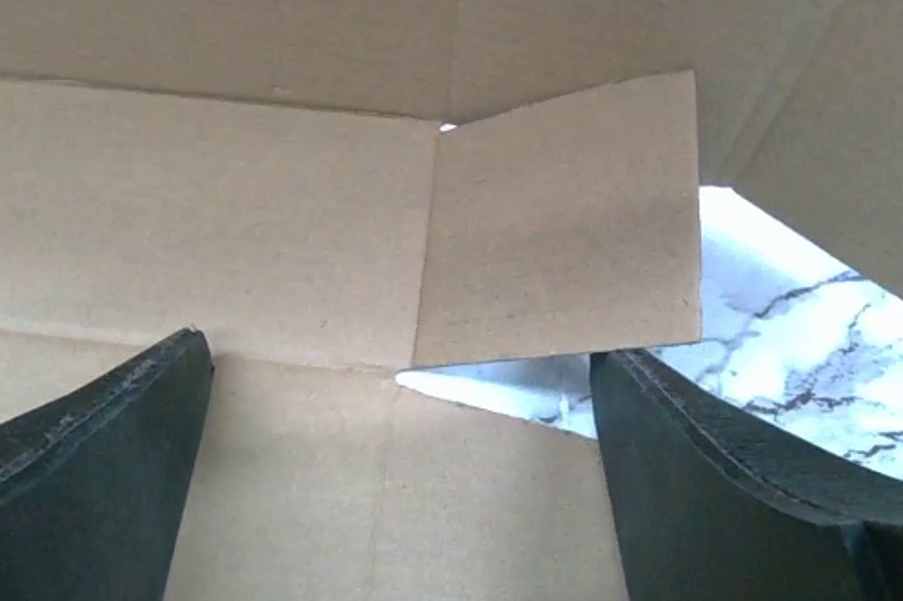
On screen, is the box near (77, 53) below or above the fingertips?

Above.

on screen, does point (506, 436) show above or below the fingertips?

Below.

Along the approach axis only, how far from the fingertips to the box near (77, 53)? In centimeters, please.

6.7 cm.

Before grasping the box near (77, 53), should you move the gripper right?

No.

